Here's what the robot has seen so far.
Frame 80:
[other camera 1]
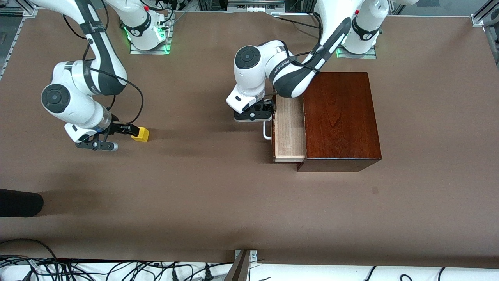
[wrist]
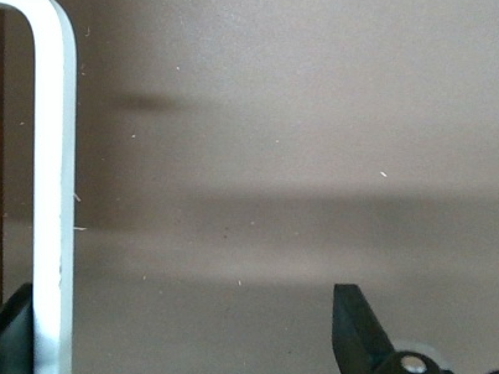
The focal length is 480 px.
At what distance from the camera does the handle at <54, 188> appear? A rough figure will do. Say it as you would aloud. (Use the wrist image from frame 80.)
One hundred twenty-eight millimetres.

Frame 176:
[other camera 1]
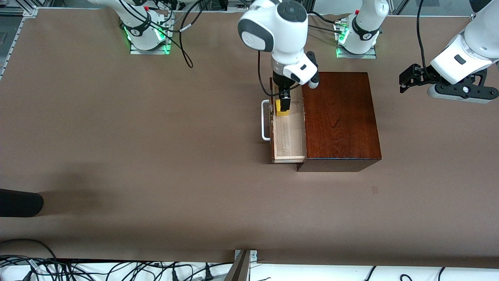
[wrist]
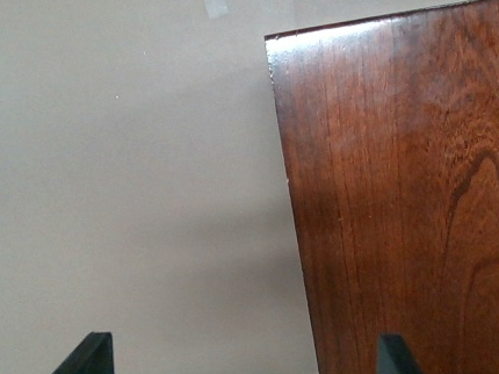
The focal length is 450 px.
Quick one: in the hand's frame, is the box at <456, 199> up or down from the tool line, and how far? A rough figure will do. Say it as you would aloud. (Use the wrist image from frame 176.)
Up thirty-one millimetres.

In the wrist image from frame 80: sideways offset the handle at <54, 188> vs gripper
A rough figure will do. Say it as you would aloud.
Left thirty-five millimetres.

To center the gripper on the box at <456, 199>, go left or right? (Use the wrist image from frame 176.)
Right.

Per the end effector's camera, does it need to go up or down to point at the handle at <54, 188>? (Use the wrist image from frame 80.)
Up.

